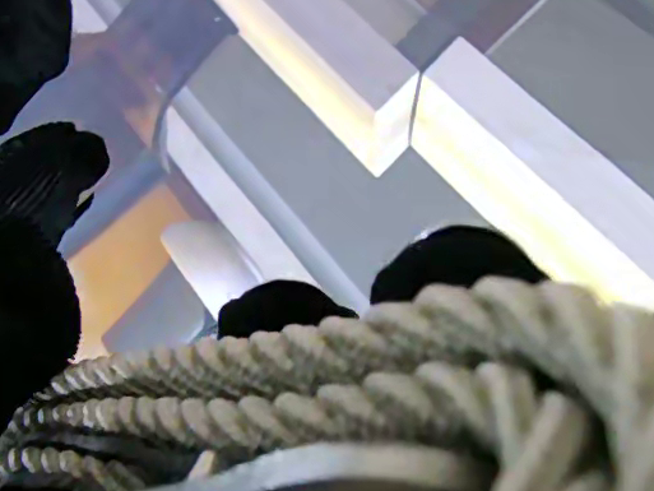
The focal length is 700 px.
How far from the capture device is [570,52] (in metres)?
0.43

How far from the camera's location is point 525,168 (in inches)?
16.70

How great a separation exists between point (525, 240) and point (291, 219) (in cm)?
15.8

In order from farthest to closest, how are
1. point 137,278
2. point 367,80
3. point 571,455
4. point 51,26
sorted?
point 137,278
point 367,80
point 51,26
point 571,455

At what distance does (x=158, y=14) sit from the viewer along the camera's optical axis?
586mm

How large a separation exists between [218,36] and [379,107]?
0.513ft

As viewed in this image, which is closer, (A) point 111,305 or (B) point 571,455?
(B) point 571,455

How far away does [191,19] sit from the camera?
0.57 meters

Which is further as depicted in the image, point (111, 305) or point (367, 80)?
point (111, 305)

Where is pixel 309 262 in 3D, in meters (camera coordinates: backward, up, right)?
(-0.468, -0.012, -0.012)

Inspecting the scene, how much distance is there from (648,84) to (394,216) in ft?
0.53

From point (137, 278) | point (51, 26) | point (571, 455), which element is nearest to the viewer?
point (571, 455)

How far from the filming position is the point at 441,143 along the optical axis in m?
0.45

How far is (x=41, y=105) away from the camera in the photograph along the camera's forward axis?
0.62 metres

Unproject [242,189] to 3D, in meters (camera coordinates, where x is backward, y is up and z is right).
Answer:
(-0.507, 0.039, -0.061)

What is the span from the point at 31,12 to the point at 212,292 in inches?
14.12

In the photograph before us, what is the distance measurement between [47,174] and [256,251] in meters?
0.35

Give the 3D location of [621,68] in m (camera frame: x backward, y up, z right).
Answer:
(-0.419, 0.101, 0.170)

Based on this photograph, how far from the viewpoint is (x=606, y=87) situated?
1.376 feet

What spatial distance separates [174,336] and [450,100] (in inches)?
9.84

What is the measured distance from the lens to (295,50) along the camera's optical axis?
0.52 m

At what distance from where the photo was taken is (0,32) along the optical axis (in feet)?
0.48
